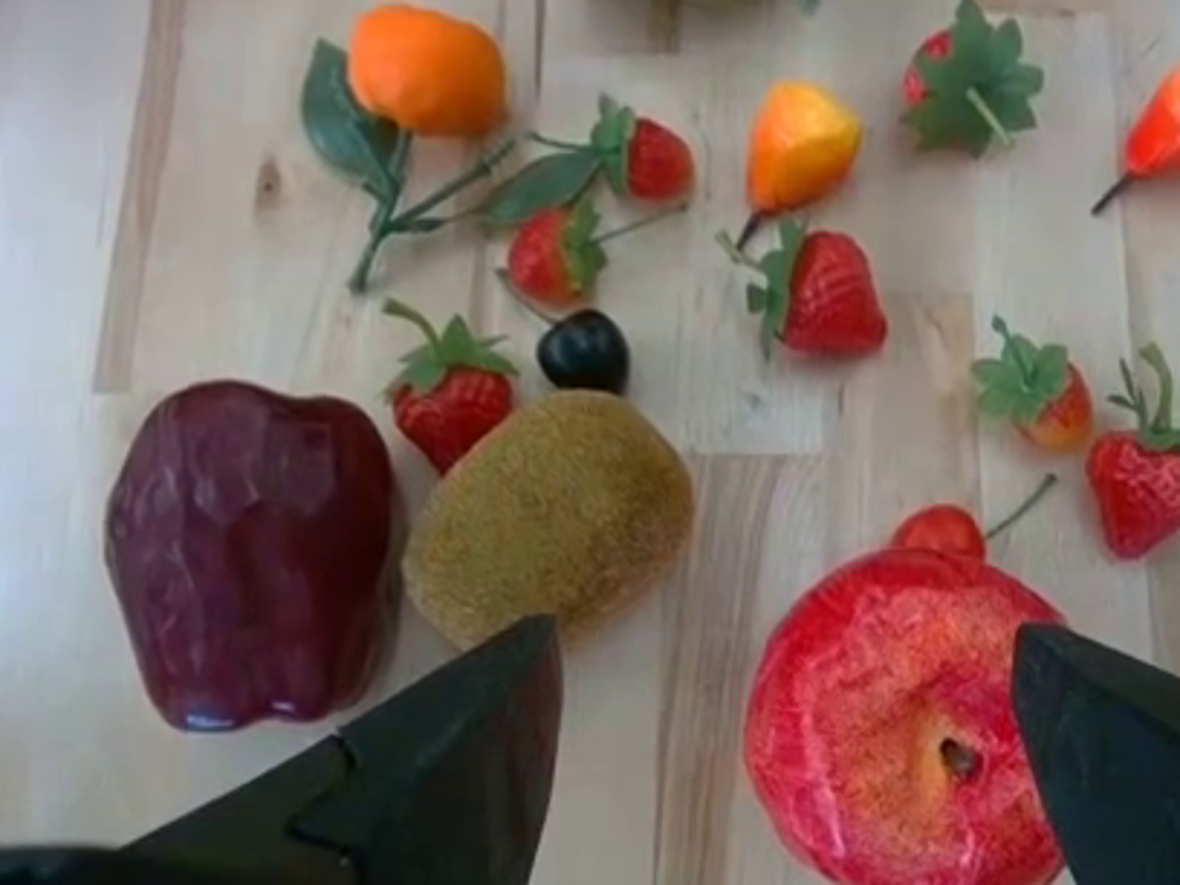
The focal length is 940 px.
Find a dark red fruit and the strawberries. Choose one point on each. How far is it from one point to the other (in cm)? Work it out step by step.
Dark red fruit: at (247, 545), depth ≈ 20.7 cm
Strawberries: at (819, 293), depth ≈ 24.4 cm
Gap across the image ≈ 14.6 cm
Depth gap = 24.4 − 20.7 = 3.7 cm
Straight-line distance = √(gap across the image² + depth gap²) = √(14.6² + 3.7²) = 15.1 cm
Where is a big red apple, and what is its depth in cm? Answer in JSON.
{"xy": [895, 724], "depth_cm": 18.3}
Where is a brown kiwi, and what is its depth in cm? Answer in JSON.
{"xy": [545, 516], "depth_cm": 21.1}
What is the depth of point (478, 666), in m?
0.091
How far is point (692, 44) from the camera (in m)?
0.289
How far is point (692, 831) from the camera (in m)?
0.245
